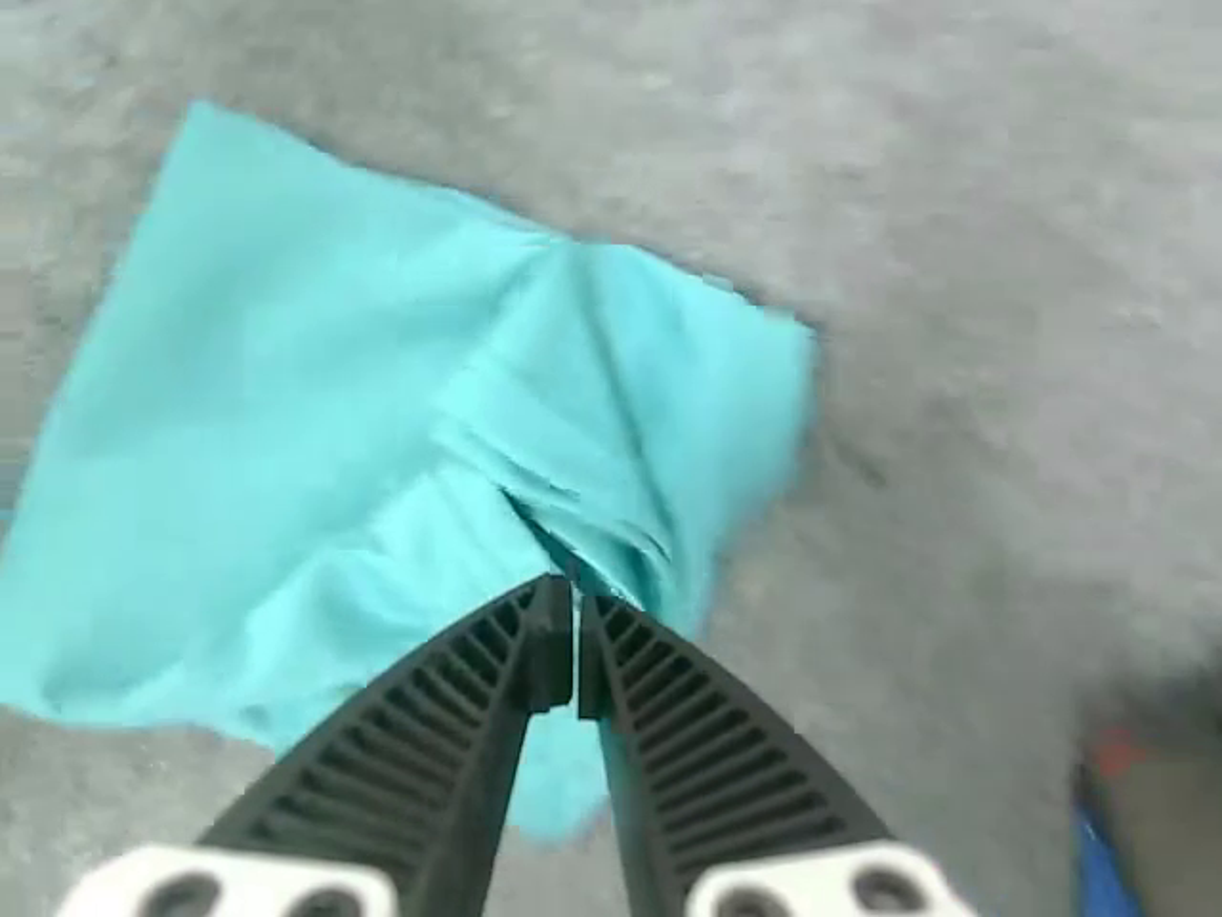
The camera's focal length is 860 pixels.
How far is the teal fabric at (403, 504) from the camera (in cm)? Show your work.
Physical size: about 17.2 cm
Endpoints: (62, 389), (708, 607)
Size in the image = sqrt((708 - 62)^2 + (607 - 389)^2) = 682 px
Depth = focal length * physical size / size in the image = 860 * 17.2 / 682 = 21.7 cm
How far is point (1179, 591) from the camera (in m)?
0.25
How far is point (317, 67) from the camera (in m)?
0.24
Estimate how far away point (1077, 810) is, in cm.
24.2
